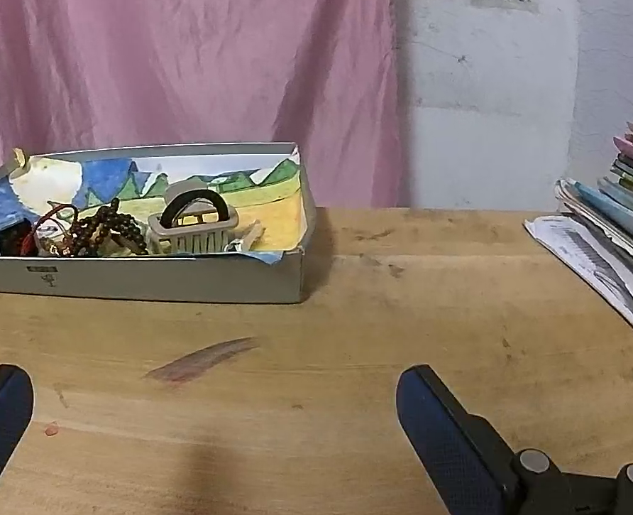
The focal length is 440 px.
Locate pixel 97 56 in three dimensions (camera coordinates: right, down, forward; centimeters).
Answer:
(-44.7, -43.5, 77.4)

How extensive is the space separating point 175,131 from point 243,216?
1.939ft

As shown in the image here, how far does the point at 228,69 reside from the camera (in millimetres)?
796

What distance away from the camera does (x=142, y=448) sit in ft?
0.55

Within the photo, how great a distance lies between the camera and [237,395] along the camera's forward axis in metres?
0.20

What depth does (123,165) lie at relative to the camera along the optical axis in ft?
1.46

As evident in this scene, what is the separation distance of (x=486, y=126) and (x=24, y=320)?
99.0 centimetres

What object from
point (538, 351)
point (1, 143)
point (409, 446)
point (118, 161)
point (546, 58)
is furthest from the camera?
point (546, 58)

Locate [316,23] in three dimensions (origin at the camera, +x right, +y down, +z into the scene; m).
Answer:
(0.020, -0.444, 0.753)

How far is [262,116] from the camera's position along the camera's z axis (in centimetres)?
84.1

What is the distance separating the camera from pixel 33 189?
0.42 m

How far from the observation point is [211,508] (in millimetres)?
146

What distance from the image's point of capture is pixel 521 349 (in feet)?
0.78

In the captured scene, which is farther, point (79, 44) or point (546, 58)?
point (546, 58)

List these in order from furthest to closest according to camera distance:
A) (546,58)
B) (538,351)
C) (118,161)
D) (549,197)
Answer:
(549,197) > (546,58) > (118,161) > (538,351)

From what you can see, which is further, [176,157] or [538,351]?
[176,157]

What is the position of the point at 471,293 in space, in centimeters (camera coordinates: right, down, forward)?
(10.7, 2.4, 28.6)

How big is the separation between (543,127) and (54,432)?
111.7cm

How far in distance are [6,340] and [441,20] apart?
96.2cm

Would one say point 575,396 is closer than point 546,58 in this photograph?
Yes

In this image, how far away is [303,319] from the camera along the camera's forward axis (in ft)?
0.84

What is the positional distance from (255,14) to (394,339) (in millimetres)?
732
